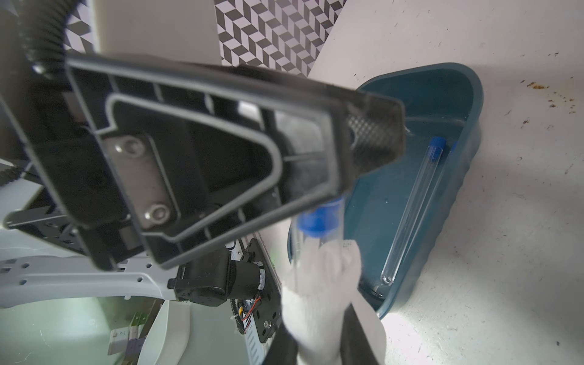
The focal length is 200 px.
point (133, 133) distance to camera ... 2.4 inches.
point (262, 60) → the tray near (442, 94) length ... 17.6 inches.
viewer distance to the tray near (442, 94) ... 8.3 inches.
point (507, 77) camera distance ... 8.0 inches.
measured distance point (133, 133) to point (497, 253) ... 9.6 inches.
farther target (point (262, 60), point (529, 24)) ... Point (262, 60).
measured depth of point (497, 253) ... 6.6 inches.
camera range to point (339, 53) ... 18.2 inches.
